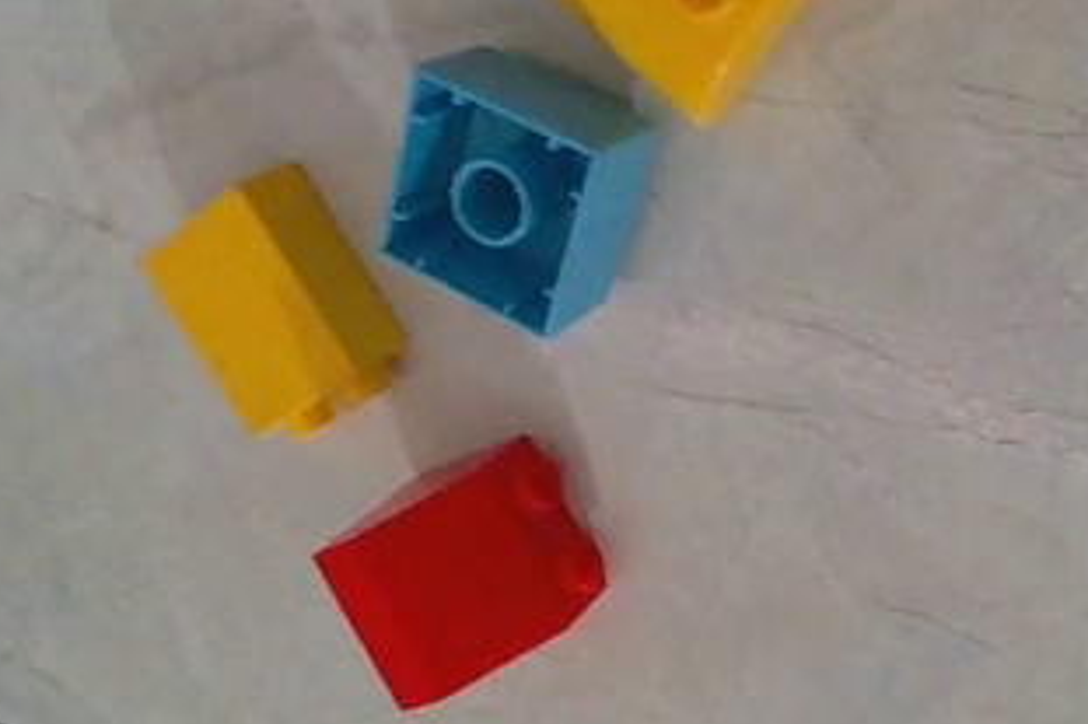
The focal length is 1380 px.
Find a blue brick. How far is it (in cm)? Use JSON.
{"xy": [519, 187], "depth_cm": 19.9}
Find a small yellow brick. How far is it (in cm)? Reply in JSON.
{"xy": [264, 281], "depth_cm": 23.4}
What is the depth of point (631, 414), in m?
0.231
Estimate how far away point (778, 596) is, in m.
0.231
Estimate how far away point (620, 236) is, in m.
0.211
